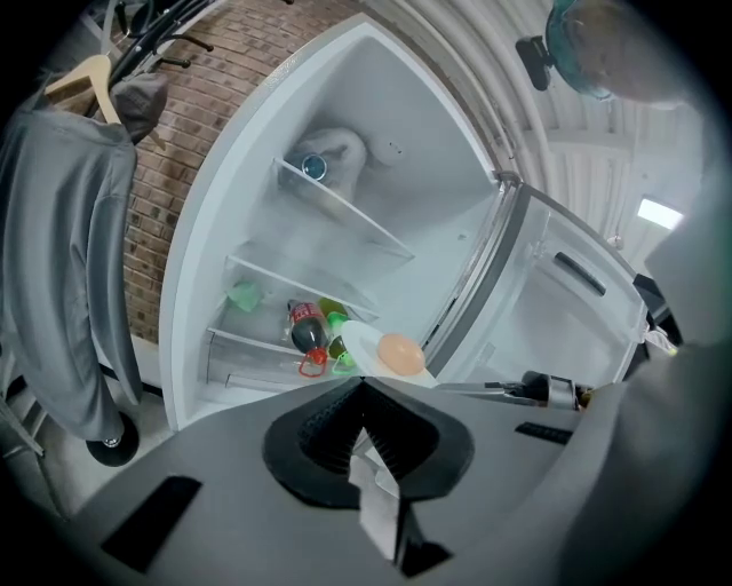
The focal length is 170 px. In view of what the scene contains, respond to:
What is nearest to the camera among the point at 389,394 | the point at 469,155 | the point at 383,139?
the point at 389,394

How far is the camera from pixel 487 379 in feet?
0.930

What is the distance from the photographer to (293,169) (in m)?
0.262

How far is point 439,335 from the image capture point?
1.099 ft

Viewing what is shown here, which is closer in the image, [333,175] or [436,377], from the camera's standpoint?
[436,377]

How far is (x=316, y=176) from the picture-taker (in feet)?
1.066

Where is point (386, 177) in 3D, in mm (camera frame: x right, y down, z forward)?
(71, -389, 514)

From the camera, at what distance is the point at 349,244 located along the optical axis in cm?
65.1

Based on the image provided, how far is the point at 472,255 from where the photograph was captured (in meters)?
0.338

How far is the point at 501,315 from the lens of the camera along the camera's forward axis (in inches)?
10.97

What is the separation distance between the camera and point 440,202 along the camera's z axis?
1.462 ft

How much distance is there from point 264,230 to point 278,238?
0.172ft

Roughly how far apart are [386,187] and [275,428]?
0.695 m

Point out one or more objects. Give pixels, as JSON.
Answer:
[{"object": "plate", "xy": [357, 340]}]

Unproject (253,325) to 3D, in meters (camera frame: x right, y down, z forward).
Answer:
(-0.382, 0.110, 0.528)

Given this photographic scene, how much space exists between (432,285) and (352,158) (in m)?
0.367

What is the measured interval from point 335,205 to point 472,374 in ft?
1.791

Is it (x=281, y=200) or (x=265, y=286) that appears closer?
(x=281, y=200)
